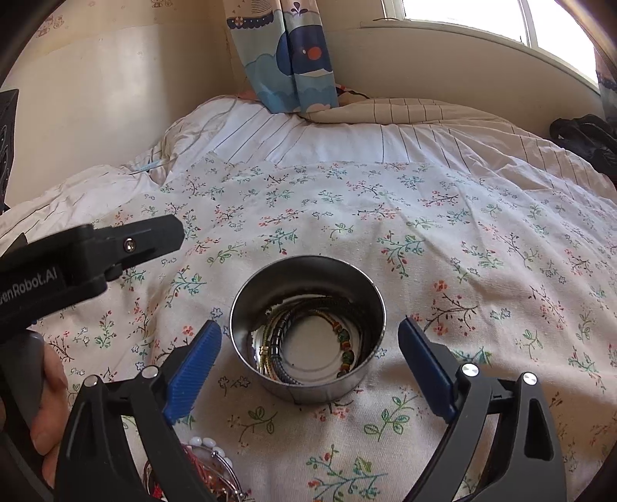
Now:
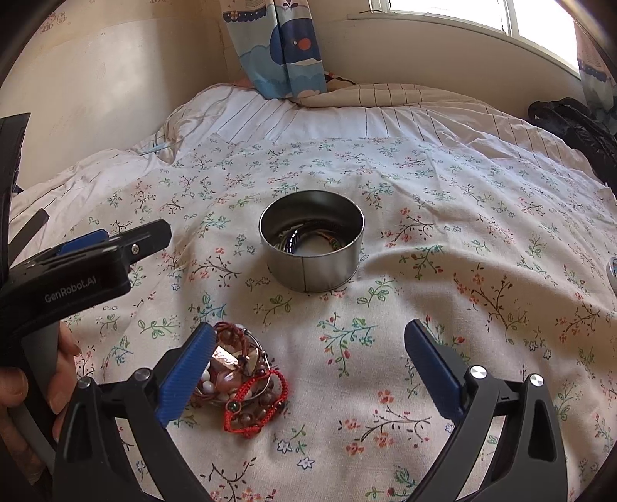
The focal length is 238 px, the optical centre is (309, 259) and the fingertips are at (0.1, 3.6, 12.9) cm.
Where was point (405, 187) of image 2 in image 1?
[440, 244]
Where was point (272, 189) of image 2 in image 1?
[263, 236]
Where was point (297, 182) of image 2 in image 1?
[295, 227]
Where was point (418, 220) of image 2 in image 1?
[457, 303]
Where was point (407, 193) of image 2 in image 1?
[443, 255]
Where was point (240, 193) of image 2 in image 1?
[224, 239]
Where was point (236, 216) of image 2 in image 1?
[213, 277]
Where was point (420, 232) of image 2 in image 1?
[460, 323]
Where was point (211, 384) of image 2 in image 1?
out of view
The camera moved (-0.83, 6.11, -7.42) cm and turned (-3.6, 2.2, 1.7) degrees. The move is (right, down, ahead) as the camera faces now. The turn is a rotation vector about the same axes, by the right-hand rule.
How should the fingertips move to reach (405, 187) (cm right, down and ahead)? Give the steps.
In image 1: (440, 244)
Lens distortion: too large to triangulate
Depth by eye ≈ 27.3 cm
Right of the camera ≈ 12.1 cm
Down from the camera ≈ -9.0 cm
Offset = (right, down, depth) - fingertips = (12.1, -9.0, 27.3) - (0.1, 3.6, 12.9) = (12.0, -12.6, 14.4) cm
Between the fingers? no
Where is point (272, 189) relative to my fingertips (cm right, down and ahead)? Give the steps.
In image 1: (263, 236)
Lens distortion: too large to triangulate
Depth by eye ≈ 32.9 cm
Right of the camera ≈ -5.4 cm
Down from the camera ≈ -10.1 cm
Offset = (right, down, depth) - fingertips = (-5.4, -10.1, 32.9) - (0.1, 3.6, 12.9) = (-5.5, -13.7, 20.0) cm
Between the fingers? no
